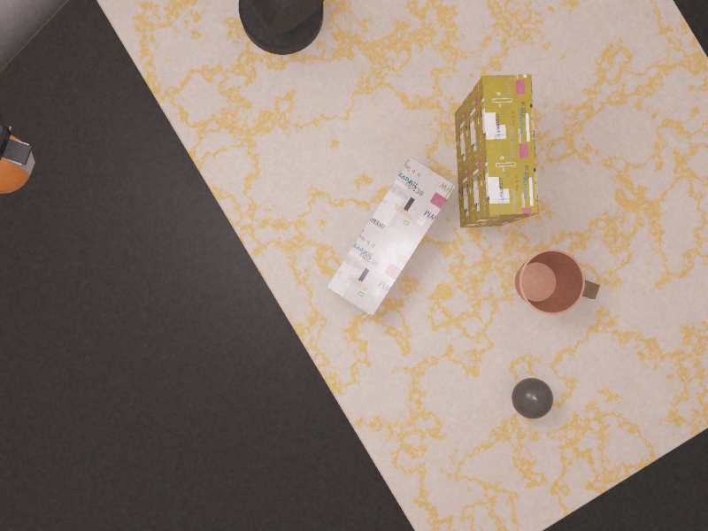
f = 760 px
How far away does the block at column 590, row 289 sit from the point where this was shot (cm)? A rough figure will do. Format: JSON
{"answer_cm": 107}

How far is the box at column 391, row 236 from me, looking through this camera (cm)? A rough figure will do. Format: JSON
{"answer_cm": 102}

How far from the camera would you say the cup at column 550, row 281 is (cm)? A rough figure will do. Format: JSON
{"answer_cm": 109}

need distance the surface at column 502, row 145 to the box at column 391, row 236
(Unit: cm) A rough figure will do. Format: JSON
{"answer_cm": 20}

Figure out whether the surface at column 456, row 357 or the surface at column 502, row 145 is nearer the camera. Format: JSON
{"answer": "surface at column 502, row 145"}

